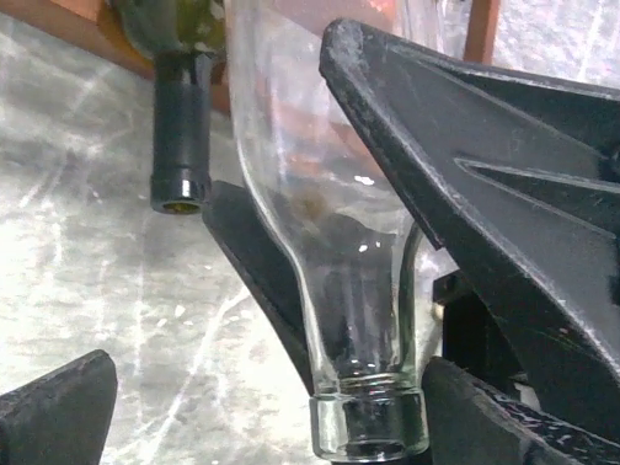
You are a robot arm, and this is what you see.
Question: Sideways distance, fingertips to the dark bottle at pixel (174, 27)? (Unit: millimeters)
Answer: From here, 50 millimeters left.

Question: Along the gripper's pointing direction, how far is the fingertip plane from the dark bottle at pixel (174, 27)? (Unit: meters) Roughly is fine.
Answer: Roughly 0.18 meters.

